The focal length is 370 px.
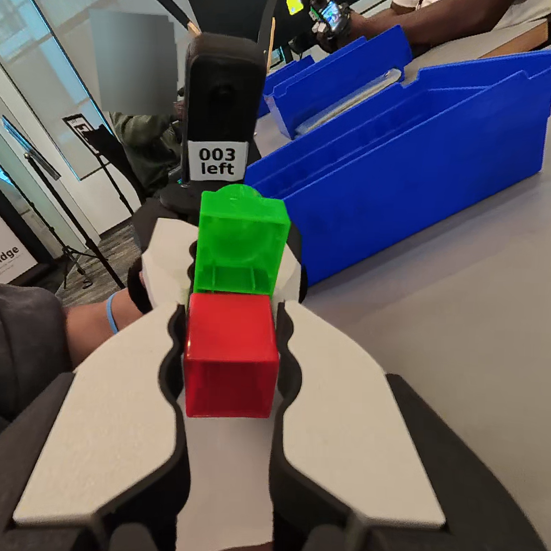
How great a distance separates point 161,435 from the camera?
2.73 inches

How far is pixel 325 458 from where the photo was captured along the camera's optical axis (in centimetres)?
6.9

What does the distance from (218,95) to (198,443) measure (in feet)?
0.799

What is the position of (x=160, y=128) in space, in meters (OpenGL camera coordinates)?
(-0.620, 0.751, -2.051)

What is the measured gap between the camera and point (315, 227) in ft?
1.257

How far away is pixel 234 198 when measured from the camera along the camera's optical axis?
14.4cm

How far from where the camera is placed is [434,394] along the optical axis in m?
0.245

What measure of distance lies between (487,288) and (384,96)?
342mm

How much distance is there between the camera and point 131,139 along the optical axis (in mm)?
2089

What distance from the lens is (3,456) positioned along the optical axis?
0.202 ft

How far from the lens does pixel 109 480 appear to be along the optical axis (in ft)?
0.194

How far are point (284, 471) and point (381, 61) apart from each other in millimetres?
982

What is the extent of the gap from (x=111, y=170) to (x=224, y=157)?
4.882m

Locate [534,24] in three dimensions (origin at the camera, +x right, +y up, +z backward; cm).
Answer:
(45.1, 43.5, -81.0)

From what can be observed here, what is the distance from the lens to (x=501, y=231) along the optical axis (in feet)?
1.207

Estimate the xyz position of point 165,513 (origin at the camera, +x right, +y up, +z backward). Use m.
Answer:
(-0.022, -0.047, -0.065)

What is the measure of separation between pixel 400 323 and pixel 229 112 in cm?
20.1
